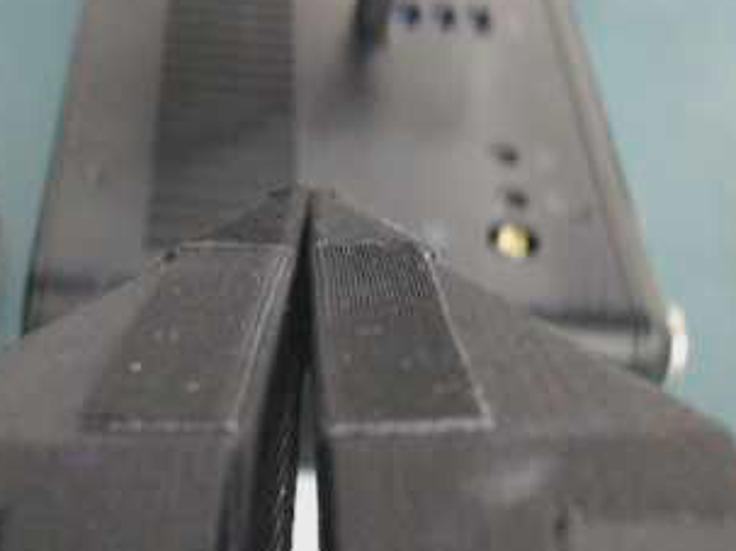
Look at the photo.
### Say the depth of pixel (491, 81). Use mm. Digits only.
345

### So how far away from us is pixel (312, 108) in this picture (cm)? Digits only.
33.0

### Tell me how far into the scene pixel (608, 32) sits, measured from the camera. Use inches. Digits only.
30.9

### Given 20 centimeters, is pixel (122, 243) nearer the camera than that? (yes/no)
no

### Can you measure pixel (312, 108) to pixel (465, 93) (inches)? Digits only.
1.4

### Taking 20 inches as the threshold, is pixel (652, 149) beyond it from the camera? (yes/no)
yes

